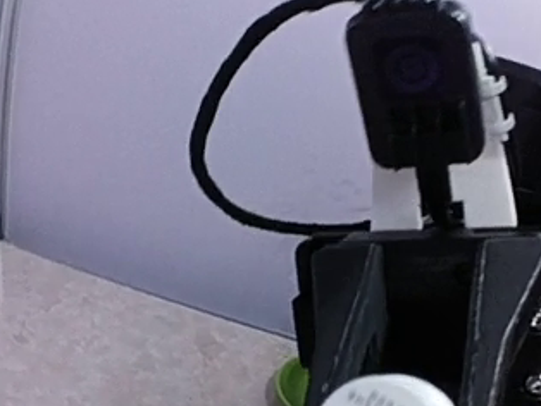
What distance is the surface at (x=142, y=226) from the camera at? Report lengths in cm. No need to be exact.
83 centimetres

How far away does the surface at (x=373, y=272) sit from the point where this was shot? Report lengths in cm. No need to be exact.
17 centimetres

Please report the distance between the lens and the surface at (x=416, y=97). Report lengths in cm. No need to be exact.
17 centimetres

Let me know the depth of the surface at (x=424, y=215). Report lengths in cm. No need to be exact.
20 centimetres

Which is farther out, the surface at (x=483, y=264) or the surface at (x=281, y=93)?
the surface at (x=281, y=93)

